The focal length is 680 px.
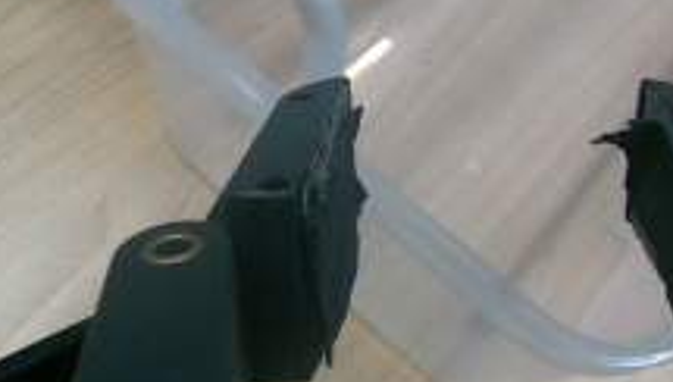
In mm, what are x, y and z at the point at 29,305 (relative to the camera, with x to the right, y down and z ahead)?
(-97, 36, 240)

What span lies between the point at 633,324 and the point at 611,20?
0.485 ft

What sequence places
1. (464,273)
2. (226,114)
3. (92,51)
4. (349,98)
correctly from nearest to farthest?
1. (349,98)
2. (464,273)
3. (226,114)
4. (92,51)

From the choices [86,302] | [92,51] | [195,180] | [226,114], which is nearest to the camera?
[226,114]

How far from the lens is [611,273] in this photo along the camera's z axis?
0.255 m

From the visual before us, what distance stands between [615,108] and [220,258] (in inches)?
10.04

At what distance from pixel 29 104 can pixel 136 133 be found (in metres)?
0.040

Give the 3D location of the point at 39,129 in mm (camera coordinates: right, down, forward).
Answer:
(-107, -23, 266)

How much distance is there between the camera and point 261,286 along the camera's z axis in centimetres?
8.4

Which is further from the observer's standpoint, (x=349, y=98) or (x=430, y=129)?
(x=430, y=129)

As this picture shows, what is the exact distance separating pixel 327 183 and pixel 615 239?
20.6 centimetres

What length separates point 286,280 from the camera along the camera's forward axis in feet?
0.274

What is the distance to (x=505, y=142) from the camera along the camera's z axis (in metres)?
0.276

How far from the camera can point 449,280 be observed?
147 mm

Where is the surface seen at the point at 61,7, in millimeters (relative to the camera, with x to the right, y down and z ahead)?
(-109, -74, 289)

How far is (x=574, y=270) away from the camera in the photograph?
25.5 cm

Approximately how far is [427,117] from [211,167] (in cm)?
8.8

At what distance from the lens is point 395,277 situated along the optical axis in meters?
0.223

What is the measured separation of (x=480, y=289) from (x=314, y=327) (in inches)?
2.61

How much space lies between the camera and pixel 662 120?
3.80 inches

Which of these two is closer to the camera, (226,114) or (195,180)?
(226,114)

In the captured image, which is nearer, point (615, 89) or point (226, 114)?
point (226, 114)

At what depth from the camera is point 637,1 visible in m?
0.314
